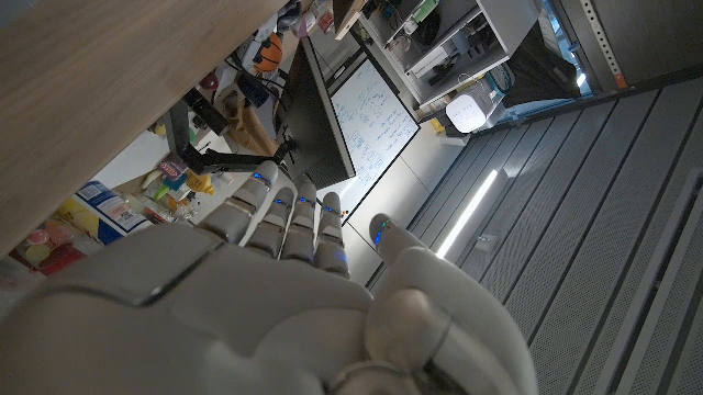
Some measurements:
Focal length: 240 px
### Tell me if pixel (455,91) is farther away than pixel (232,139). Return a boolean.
true

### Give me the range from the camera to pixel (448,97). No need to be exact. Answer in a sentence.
From the viewpoint of this photo, pixel (448,97) is 2.1 m away.

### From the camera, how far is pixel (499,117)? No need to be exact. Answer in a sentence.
In this image, the depth of pixel (499,117) is roughly 2.2 m.

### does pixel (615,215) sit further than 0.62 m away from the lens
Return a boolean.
true

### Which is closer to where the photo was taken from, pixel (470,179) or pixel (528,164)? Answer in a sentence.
When pixel (470,179) and pixel (528,164) are compared by distance to the camera, the closer is pixel (528,164).

